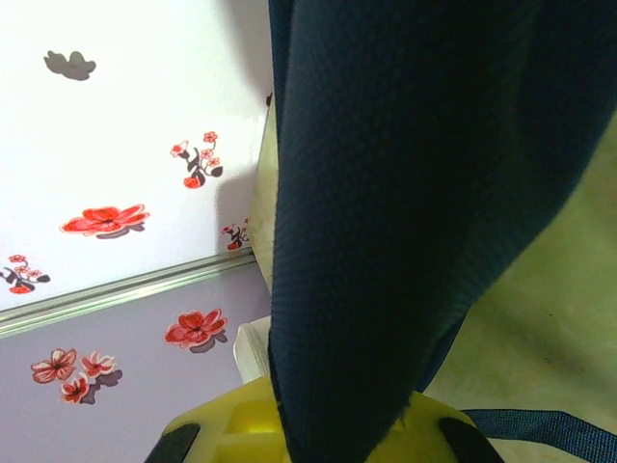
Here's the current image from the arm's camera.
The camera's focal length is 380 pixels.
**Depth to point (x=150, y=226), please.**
62.4 cm

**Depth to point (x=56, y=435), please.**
59.6 cm

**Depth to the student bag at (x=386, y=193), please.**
5.2 cm

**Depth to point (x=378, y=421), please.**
6.3 cm

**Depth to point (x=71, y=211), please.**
52.6 cm

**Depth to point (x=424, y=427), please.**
6.1 cm

